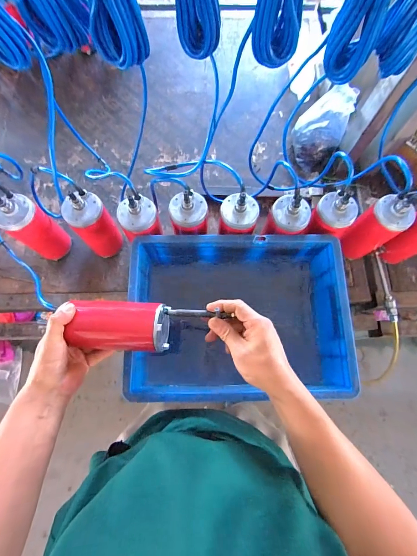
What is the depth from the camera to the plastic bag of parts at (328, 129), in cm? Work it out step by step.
Edges: (347, 84), (303, 172)
Real size parallel to the image plane: about 25.2 cm
Size in pixels = sqrt((347 - 303)^2 + (172 - 84)^2) = 98 px
Focal length: about 270 px
Distance = focal length * real size / size in pixels = 270 * 25.2 / 98 = 69.4 cm
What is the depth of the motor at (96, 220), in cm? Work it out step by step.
Edges: (68, 193), (118, 253)
Real size parallel to the image plane: about 16.7 cm
Size in pixels = sqrt((118 - 68)^2 + (253 - 193)^2) = 78 px
Distance = focal length * real size / size in pixels = 270 * 16.7 / 78 = 57.8 cm
